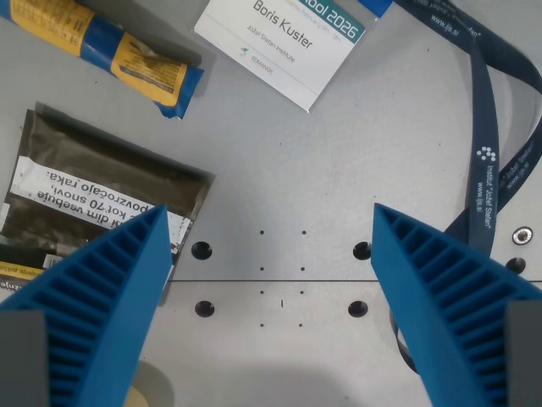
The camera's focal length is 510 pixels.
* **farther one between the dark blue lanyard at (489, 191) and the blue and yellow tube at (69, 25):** dark blue lanyard
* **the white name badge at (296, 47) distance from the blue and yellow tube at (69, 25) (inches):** 6.1
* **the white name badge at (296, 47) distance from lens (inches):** 14.7
